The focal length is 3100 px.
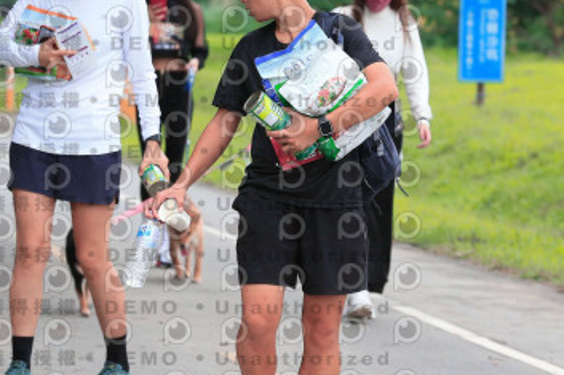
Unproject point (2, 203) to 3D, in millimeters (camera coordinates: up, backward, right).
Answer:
(-146, -28320, -2559)

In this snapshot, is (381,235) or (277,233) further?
(381,235)

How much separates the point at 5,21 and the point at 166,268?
819cm

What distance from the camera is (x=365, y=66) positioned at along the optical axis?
10.9 meters

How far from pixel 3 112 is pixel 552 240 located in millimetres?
25077

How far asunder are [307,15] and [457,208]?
69.0 ft

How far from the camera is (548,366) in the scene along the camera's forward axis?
16247 mm

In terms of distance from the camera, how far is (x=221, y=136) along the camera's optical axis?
37.1 feet

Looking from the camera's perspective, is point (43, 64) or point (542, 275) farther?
point (542, 275)

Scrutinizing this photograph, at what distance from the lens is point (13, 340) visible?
1336 centimetres

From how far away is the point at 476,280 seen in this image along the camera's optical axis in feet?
74.0

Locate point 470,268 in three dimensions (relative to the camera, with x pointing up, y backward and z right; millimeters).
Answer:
(-625, -23777, 1446)

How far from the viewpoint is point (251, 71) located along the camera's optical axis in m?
10.9

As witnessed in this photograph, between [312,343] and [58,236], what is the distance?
43.4 ft

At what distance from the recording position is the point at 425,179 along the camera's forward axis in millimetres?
35465

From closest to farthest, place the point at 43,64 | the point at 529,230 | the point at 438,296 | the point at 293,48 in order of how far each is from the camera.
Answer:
the point at 293,48 < the point at 43,64 < the point at 438,296 < the point at 529,230

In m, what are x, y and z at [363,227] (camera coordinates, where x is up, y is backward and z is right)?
(-0.14, -11.16, 0.29)

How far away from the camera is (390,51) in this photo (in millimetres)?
17302

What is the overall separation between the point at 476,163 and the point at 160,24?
51.8ft

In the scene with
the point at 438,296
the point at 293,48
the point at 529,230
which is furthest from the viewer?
the point at 529,230

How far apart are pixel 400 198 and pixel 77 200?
1991cm

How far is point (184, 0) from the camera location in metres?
19.3

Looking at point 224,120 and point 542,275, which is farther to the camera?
point 542,275
